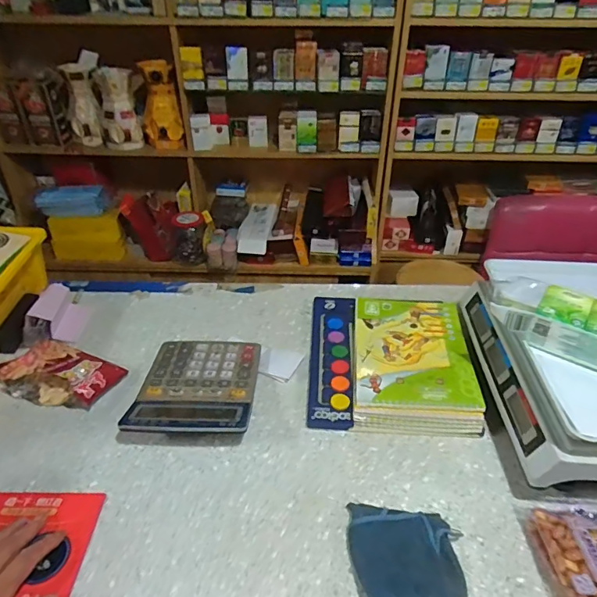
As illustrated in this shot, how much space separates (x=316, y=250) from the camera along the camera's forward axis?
60.28 inches

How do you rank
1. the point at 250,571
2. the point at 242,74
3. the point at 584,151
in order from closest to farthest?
the point at 250,571
the point at 242,74
the point at 584,151

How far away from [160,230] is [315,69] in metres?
0.701

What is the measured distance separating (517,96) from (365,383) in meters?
1.139

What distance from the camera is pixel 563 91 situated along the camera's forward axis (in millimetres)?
1319

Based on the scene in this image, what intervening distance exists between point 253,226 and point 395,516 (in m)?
1.227

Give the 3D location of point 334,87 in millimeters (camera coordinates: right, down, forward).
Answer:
(103, -607, 1312)

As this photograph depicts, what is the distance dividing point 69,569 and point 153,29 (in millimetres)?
1464

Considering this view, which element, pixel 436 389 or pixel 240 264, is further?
pixel 240 264

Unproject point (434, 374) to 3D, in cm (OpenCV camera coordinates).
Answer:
(19.3, 10.8, 64.3)

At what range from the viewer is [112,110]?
1368mm

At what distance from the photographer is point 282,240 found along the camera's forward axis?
5.372 feet

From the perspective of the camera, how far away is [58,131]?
140.6 cm

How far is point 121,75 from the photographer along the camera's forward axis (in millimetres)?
1314

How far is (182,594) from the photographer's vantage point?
1.472 ft

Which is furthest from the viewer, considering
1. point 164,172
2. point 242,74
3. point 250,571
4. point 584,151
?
point 164,172

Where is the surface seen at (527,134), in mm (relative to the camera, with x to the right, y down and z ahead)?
(703, -503, 1399)

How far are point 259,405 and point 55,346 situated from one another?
0.332m

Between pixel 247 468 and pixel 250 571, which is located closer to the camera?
pixel 250 571

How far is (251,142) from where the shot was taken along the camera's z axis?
1.472 meters

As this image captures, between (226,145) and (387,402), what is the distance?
1112 mm

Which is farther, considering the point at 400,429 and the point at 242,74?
the point at 242,74

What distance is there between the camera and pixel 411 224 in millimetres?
1633
